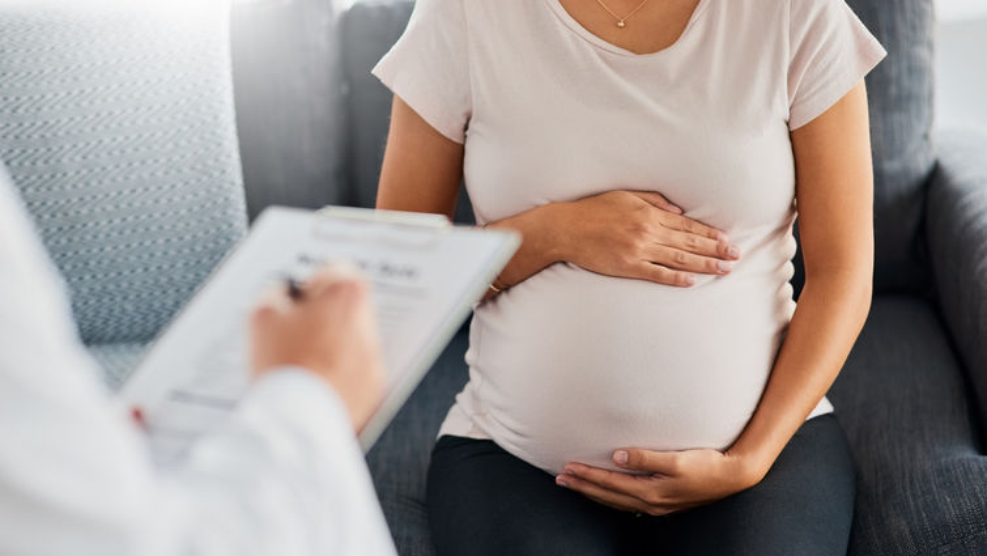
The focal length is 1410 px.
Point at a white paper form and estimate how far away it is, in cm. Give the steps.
Location: (301, 247)
Edge pixels: (120, 393), (513, 236)
Size in the image = √((513 - 120)² + (393 - 236)²) = 423 px
Actual size ≈ 33.2 cm
Depth = focal length · actual size / size in the image = 1410 · 33.2 / 423 = 110.7 cm
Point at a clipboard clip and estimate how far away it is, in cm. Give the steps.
Location: (382, 236)
Edge pixels: (315, 223), (449, 229)
Size in the image = √((449 - 315)² + (229 - 223)²) = 134 px
Actual size ≈ 10.7 cm
Depth = focal length · actual size / size in the image = 1410 · 10.7 / 134 = 112.6 cm
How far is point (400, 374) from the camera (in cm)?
105.2
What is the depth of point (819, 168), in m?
1.513
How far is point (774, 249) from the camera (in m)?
1.550
